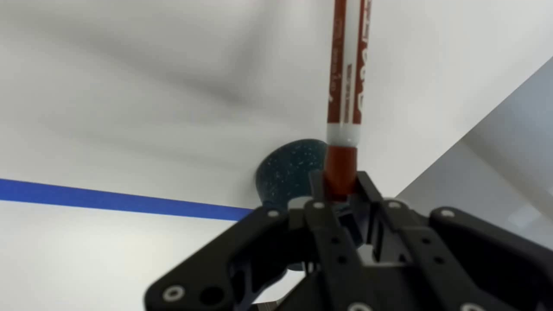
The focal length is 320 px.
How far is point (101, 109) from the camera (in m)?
0.22
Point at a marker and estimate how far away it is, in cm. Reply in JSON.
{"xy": [346, 71], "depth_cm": 14.7}
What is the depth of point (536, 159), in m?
0.91
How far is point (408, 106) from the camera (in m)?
0.33
